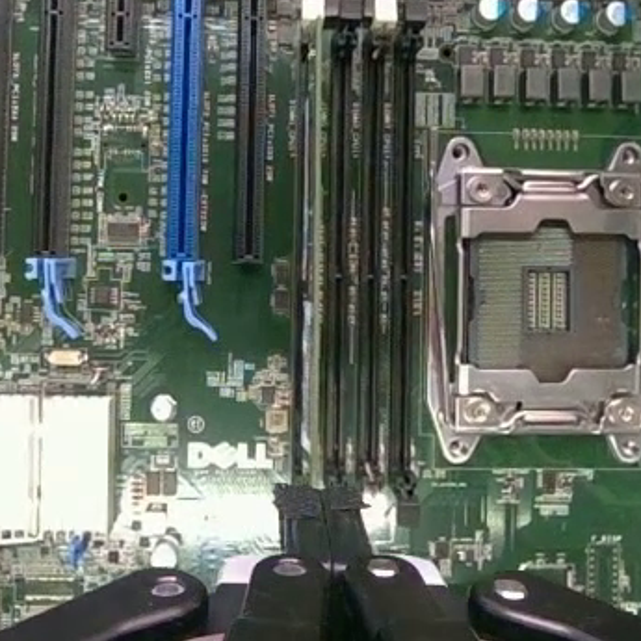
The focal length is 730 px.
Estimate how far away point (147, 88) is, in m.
0.23
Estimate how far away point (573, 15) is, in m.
0.23
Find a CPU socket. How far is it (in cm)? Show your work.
Position in the image: (552, 340)
Edge pixels: (553, 171), (553, 433)
Span in pixels = 433 - 171 = 262 px
True span ≈ 8.4 cm
Depth = focal length × true span / span in pixels = 730 × 8.4 / 262 = 23.4 cm
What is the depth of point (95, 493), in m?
0.22
